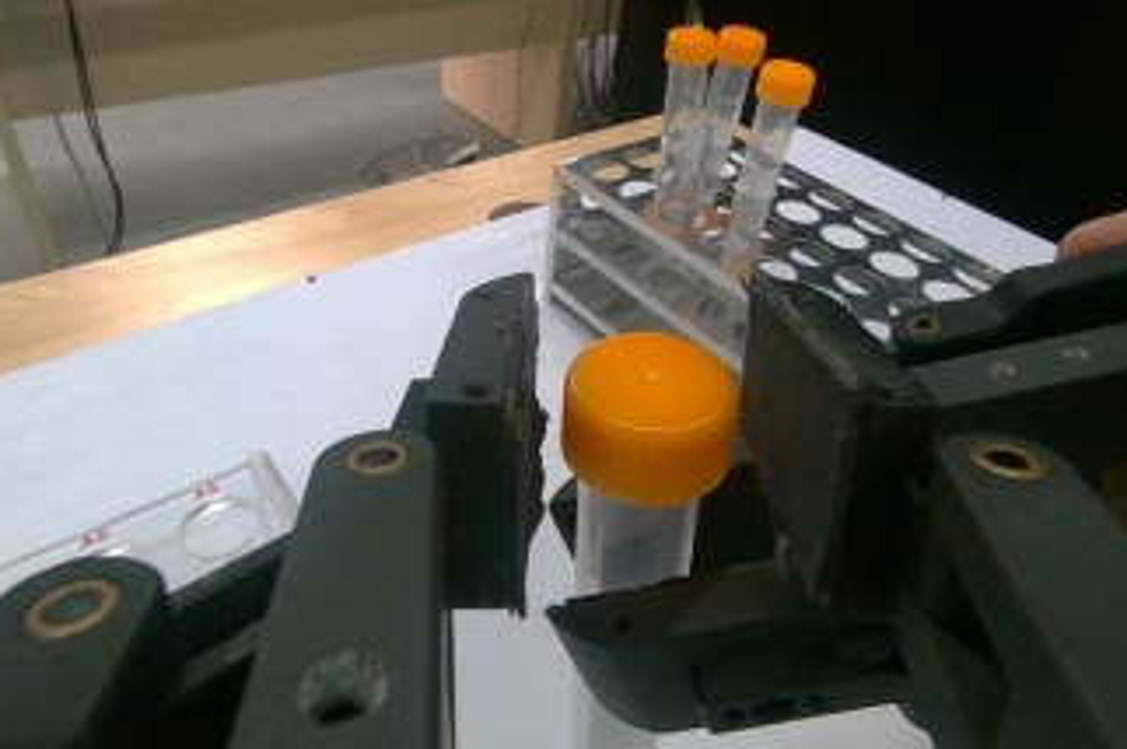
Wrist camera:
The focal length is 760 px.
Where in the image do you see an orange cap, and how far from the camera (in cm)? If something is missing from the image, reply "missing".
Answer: (652, 418), 8.9 centimeters
